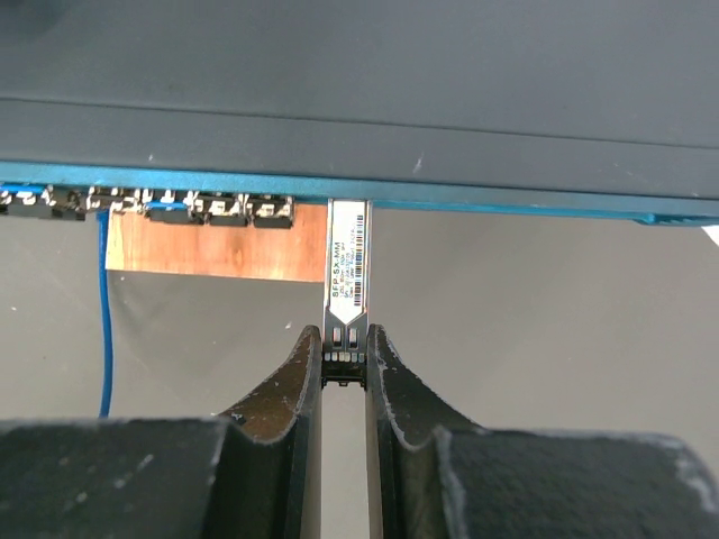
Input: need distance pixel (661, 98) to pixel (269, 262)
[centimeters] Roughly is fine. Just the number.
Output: 33
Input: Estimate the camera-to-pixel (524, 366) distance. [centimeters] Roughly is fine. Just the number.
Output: 45
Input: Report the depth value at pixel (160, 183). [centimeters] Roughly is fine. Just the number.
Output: 12
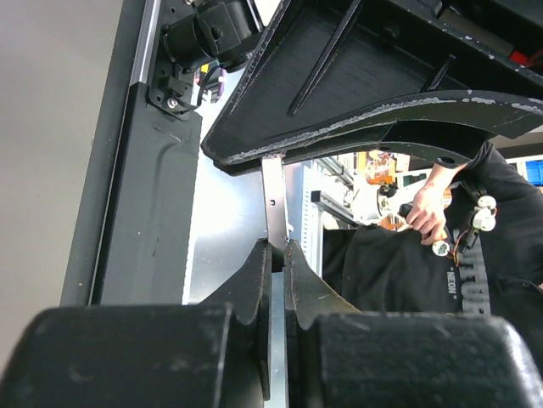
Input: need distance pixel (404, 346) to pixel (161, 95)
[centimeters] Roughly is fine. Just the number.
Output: 47
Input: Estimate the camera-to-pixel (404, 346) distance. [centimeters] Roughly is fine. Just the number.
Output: 3
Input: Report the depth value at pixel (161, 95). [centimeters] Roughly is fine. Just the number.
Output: 44
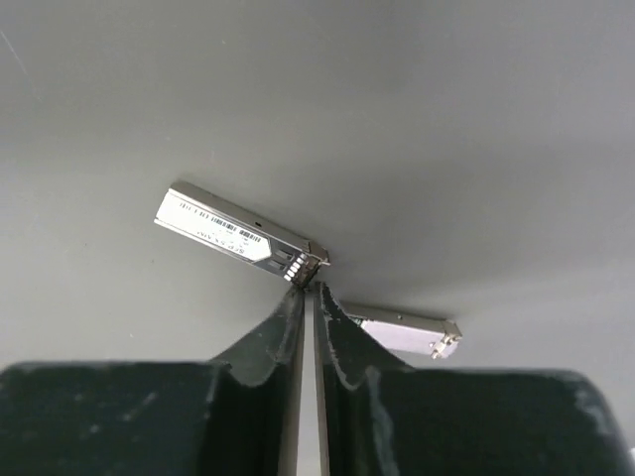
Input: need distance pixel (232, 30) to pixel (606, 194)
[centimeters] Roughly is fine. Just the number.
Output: 14
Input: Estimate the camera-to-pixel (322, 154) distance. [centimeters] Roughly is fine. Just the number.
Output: 12
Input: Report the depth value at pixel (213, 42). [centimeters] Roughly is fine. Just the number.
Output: 10
